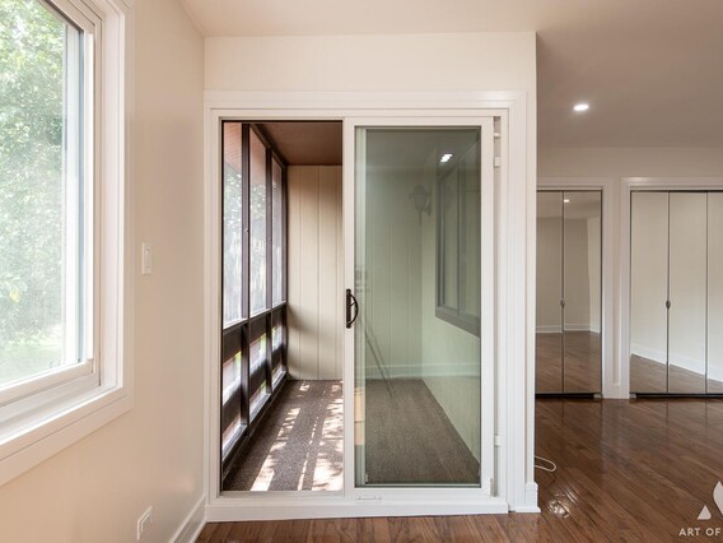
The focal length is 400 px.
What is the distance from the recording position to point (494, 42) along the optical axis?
2.15 meters

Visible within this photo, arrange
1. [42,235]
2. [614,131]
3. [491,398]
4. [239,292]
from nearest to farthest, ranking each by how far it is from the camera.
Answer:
[42,235]
[491,398]
[239,292]
[614,131]

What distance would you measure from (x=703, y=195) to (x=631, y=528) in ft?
12.5

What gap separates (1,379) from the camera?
106cm

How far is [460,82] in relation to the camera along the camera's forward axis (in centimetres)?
216

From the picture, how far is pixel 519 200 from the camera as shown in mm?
2133

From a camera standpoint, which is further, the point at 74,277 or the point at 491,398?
the point at 491,398

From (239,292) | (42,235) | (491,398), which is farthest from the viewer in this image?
(239,292)

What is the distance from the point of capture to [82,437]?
1.22 meters

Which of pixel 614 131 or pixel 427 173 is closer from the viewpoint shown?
pixel 427 173

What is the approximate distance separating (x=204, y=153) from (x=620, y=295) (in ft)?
13.7

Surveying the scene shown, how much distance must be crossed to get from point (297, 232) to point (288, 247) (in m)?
0.21

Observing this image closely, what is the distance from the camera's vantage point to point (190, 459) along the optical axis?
6.60 ft

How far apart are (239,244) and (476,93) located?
1916 mm

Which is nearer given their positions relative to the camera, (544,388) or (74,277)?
(74,277)

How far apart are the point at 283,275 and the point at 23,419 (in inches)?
146

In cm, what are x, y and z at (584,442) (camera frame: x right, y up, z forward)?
(171, -131, 308)

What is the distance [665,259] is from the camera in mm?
4257

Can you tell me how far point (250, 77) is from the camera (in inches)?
86.0

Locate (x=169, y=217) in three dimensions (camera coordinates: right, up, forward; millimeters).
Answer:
(-844, 238, 1780)

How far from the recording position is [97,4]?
4.48 ft

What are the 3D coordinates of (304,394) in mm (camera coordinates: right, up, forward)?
(-602, -1305, 4281)

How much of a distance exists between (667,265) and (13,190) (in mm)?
5259
